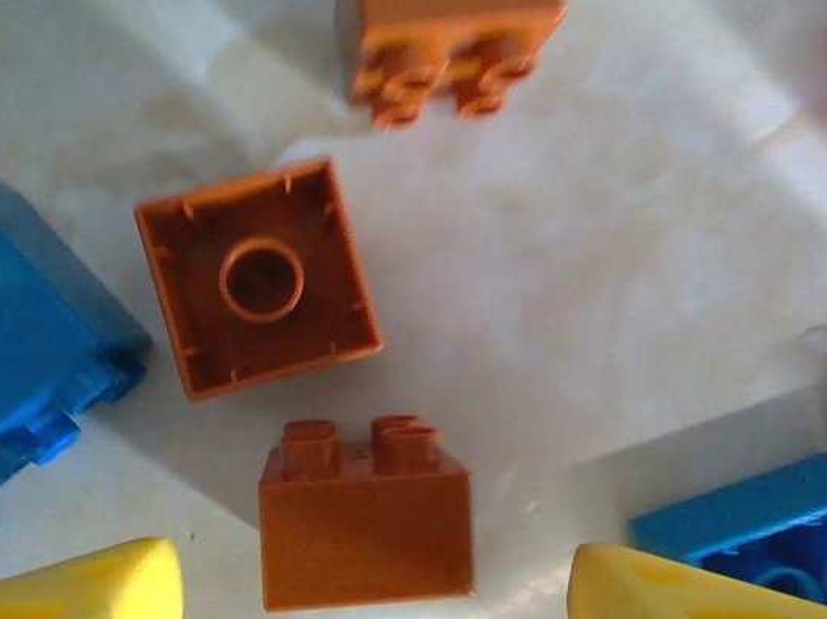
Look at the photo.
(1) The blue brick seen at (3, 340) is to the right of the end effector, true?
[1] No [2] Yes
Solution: [1]
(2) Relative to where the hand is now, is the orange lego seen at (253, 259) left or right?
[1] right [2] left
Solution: [2]
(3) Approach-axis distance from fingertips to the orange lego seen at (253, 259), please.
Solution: 2.8 centimeters
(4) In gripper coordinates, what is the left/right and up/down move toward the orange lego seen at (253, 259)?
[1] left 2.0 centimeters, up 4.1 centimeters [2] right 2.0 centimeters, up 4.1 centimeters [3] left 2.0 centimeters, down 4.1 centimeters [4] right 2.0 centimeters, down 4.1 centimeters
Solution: [1]
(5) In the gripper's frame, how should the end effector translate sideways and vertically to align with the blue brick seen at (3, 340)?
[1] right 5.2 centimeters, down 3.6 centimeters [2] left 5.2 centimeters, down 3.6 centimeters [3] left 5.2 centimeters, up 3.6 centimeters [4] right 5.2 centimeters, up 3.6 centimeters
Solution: [3]
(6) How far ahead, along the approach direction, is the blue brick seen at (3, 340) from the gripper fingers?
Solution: 0.7 centimeters
